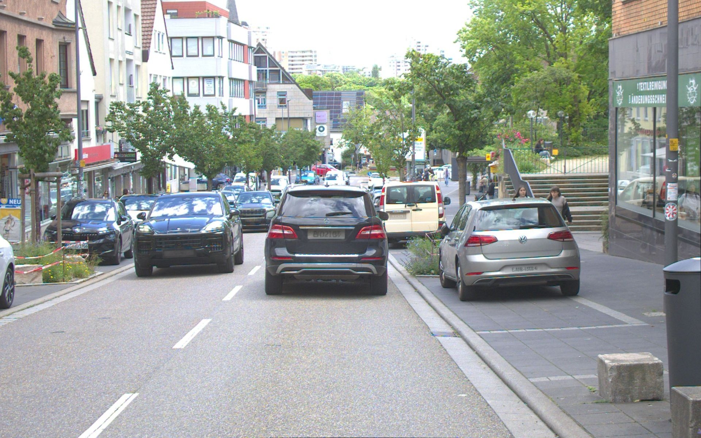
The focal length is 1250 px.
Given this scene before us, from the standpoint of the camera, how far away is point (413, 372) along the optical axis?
11.4 m

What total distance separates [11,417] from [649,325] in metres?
8.08

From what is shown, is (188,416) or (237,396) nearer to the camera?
(188,416)

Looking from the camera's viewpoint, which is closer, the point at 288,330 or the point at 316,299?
the point at 288,330

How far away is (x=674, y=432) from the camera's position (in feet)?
26.8

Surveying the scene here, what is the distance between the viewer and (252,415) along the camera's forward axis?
9018 mm

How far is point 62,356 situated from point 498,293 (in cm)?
727

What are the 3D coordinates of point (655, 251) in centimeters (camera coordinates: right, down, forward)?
(607, 72, 2472)

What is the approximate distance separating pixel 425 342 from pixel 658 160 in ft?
48.2

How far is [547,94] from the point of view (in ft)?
207

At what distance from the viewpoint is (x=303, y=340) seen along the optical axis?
13.9 m

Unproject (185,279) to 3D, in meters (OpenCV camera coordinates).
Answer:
(-3.28, 1.30, 25.23)

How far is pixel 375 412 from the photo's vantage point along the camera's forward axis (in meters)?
9.25

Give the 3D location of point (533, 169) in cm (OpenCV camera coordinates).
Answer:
(699, -170, 4716)

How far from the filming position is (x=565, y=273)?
17505 mm

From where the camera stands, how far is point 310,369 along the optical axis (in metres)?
11.5

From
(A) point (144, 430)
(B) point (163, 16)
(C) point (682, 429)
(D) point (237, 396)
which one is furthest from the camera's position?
(B) point (163, 16)

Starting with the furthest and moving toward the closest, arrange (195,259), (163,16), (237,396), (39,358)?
(163,16) → (195,259) → (39,358) → (237,396)

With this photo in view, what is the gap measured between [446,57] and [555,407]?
51.5 feet

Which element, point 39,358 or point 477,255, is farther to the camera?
point 477,255

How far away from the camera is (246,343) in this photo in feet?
44.4

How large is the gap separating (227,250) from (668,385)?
56.5ft

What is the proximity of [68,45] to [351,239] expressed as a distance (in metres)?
27.2
